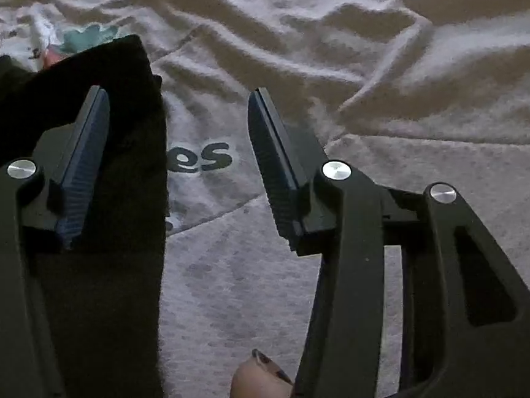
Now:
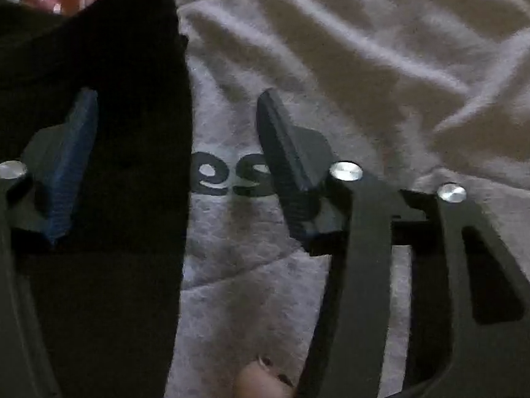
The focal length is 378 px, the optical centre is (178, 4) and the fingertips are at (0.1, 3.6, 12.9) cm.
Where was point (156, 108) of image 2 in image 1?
[145, 125]
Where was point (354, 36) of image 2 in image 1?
[274, 59]
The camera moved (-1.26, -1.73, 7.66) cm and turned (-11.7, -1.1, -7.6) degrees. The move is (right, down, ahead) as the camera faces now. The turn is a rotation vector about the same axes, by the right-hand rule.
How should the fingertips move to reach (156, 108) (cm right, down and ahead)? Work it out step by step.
Match in image 1: (145, 125)
Lens distortion: small
With the camera's turn undone = (145, 125) rotated by (11.7, 1.1, 7.6) degrees = (143, 40)
Parallax in y = 40 - 108 = -68 px
Pixels from centre = 40 - 4 = 36 px
Depth = (focal length * move down - pixels from centre * move ahead) / parallax = (378 * (-1.73) - 36 * 7.66) / (-68) = (-653.94 - 275.76) / (-68) = -929.7 / (-68) = 13.7 cm
Right of the camera = (x - centre x) * depth / focal length = (156 - 178) * 13.7 / 378 = -0.8 cm
Down from the camera = (y - centre y) * depth / focal length = (108 - 4) * 13.7 / 378 = 3.8 cm
Offset = (right, down, depth) - fingertips = (-0.8, 3.8, 13.7) - (0.1, 3.6, 12.9) = (-0.9, 0.2, 0.8) cm
Between the fingers? maybe
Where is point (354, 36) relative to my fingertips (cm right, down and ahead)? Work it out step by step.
Match in image 1: (274, 59)
Lens distortion: too large to triangulate
Depth by eye: about 14.1 cm
Right of the camera: about 7.2 cm
Down from the camera: about 1.3 cm
Offset = (right, down, depth) - fingertips = (7.2, 1.3, 14.1) - (0.1, 3.6, 12.9) = (7.1, -2.3, 1.2) cm
Between the fingers? no
